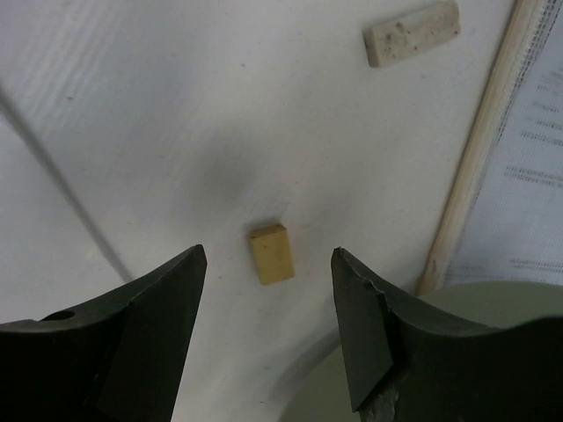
Which of the two gets the larger horizontal pixel coordinate, the small tan block located at 271,253 or the grey eraser? the grey eraser
In standard image pixel coordinates, would the check x(the grey eraser) < x(the small tan block located at 271,253) pass? no
If this image were a map with north pointing up, which of the grey eraser or the small tan block located at 271,253 would lie further north? the grey eraser
